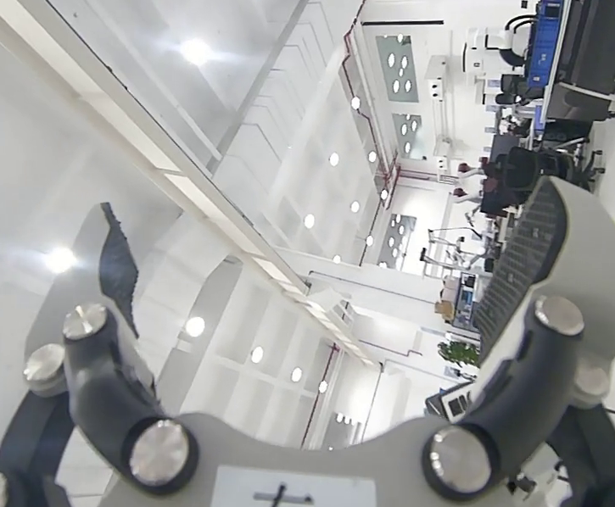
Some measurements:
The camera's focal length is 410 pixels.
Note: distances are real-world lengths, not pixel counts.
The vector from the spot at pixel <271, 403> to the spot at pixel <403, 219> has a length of 3.6 meters.
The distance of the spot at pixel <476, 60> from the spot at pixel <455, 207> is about 2.9 meters.
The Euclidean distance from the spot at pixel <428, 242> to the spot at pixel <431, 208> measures 0.6 meters.
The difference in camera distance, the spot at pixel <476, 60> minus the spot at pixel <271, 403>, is -2.0 meters.
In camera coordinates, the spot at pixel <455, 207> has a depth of 6.6 meters.
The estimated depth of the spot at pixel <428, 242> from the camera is 6.6 meters.
